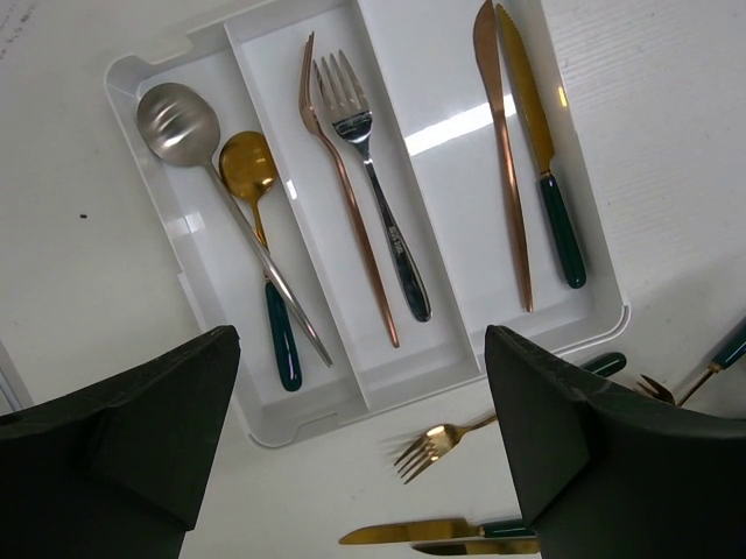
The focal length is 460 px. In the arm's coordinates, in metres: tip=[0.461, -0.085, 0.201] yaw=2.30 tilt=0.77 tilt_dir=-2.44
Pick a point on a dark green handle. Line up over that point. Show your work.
Dark green handle: at (563, 233)
Going straight down, the gripper lands at: (362, 279)
Offset right in the picture: about 0.140 m
Offset up in the picture: about 0.032 m
Picture right, in the arm's axes = (cos(yaw), sin(yaw)) = (cos(2.30), sin(2.30)) = (-0.666, 0.746)
Picture up, in the arm's axes = (-sin(yaw), cos(yaw)) = (-0.746, -0.666)
Move = offset right * picture right + offset up * picture up = 0.140 * (-0.666, 0.746) + 0.032 * (-0.746, -0.666) = (-0.117, 0.083) m
New position = tip + move = (0.461, -0.085) + (-0.117, 0.083) = (0.344, -0.002) m
Length of the move = sqrt((-0.117)^2 + 0.083^2) = 0.143 m
Lined up before the move (within 0.02 m)? 0.143 >= 0.02, so no
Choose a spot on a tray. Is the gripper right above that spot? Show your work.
Tray: at (434, 136)
Going straight down, the gripper lands at: (362, 279)
Offset right in the picture: about 0.050 m
Offset up in the picture: about 0.098 m
Picture right, in the arm's axes = (cos(yaw), sin(yaw)) = (cos(2.30), sin(2.30)) = (-0.666, 0.746)
Picture up, in the arm's axes = (-sin(yaw), cos(yaw)) = (-0.746, -0.666)
Move = offset right * picture right + offset up * picture up = 0.050 * (-0.666, 0.746) + 0.098 * (-0.746, -0.666) = (-0.106, -0.028) m
New position = tip + move = (0.461, -0.085) + (-0.106, -0.028) = (0.355, -0.113) m
Length of the move = sqrt((-0.106)^2 + (-0.028)^2) = 0.110 m
Lined up (within 0.02 m)? 0.110 >= 0.02, so no
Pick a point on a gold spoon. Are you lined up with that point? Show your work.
Gold spoon: at (247, 163)
Going straight down, the gripper lands at: (362, 279)
Offset right in the picture: about -0.075 m
Offset up in the picture: about 0.079 m
Picture right, in the arm's axes = (cos(yaw), sin(yaw)) = (cos(2.30), sin(2.30)) = (-0.666, 0.746)
Picture up, in the arm's axes = (-sin(yaw), cos(yaw)) = (-0.746, -0.666)
Move = offset right * picture right + offset up * picture up = -0.075 * (-0.666, 0.746) + 0.079 * (-0.746, -0.666) = (-0.009, -0.109) m
New position = tip + move = (0.461, -0.085) + (-0.009, -0.109) = (0.452, -0.194) m
Length of the move = sqrt((-0.009)^2 + (-0.109)^2) = 0.109 m
Lined up (within 0.02 m)? 0.109 >= 0.02, so no
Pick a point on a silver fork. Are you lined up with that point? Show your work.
Silver fork: at (345, 101)
Going straight down, the gripper lands at: (362, 279)
Offset right in the picture: about -0.009 m
Offset up in the picture: about 0.117 m
Picture right, in the arm's axes = (cos(yaw), sin(yaw)) = (cos(2.30), sin(2.30)) = (-0.666, 0.746)
Picture up, in the arm's axes = (-sin(yaw), cos(yaw)) = (-0.746, -0.666)
Move = offset right * picture right + offset up * picture up = -0.009 * (-0.666, 0.746) + 0.117 * (-0.746, -0.666) = (-0.081, -0.085) m
New position = tip + move = (0.461, -0.085) + (-0.081, -0.085) = (0.380, -0.170) m
Length of the move = sqrt((-0.081)^2 + (-0.085)^2) = 0.117 m
Lined up (within 0.02 m)? 0.117 >= 0.02, so no
